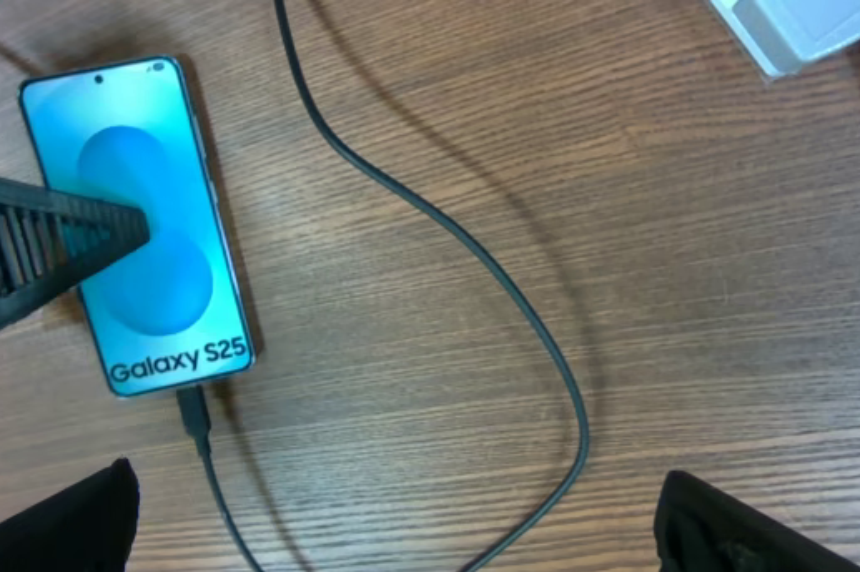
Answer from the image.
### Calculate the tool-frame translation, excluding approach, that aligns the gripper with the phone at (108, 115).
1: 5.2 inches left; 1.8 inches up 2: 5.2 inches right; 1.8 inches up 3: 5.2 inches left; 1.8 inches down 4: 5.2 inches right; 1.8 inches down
1

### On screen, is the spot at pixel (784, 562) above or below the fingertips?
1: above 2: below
2

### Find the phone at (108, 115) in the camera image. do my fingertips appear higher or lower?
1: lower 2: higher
1

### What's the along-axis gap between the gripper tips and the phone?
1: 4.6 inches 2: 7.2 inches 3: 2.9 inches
2

